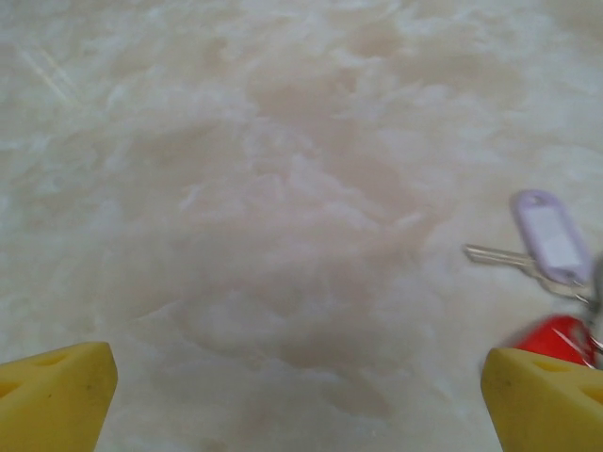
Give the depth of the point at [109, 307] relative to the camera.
18.3 centimetres.
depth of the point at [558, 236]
17.4 centimetres.
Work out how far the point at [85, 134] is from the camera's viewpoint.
23.7 centimetres.
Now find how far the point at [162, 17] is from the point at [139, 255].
19.8 centimetres.
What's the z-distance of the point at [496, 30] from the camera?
23.7 centimetres.
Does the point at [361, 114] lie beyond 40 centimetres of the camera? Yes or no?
No.
